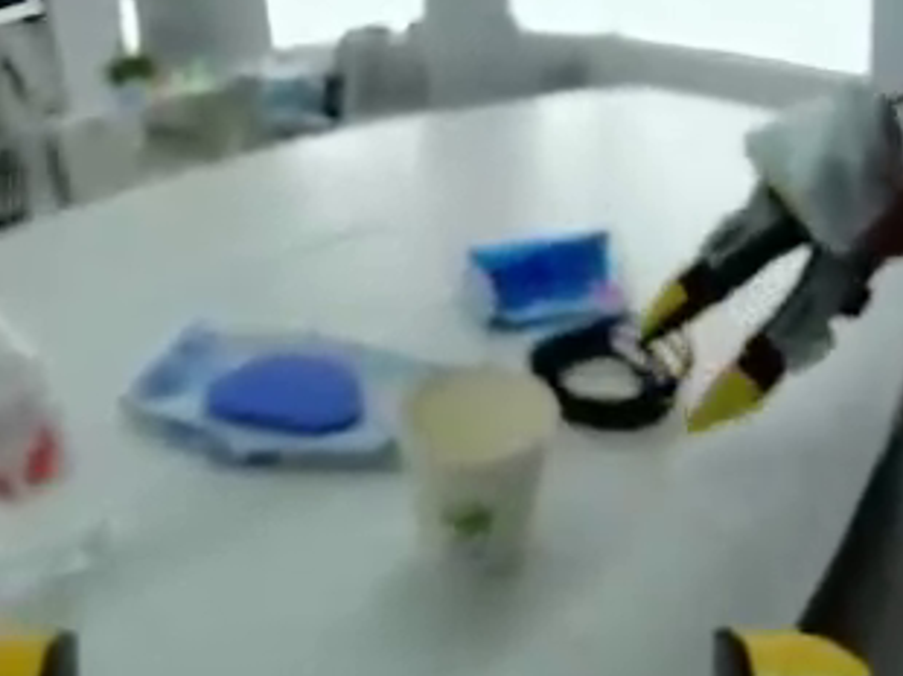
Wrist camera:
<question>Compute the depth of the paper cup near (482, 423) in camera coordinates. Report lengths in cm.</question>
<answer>Roughly 26.3cm from the viewpoint.</answer>
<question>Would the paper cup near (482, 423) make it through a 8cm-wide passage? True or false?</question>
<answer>True</answer>
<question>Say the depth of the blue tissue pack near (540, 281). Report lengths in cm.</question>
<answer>I'd say 50.8cm.</answer>
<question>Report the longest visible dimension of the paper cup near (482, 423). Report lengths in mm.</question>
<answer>About 89mm, I think.</answer>
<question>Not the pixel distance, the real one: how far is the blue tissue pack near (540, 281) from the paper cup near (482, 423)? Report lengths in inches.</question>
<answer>Roughly 11.1in.</answer>
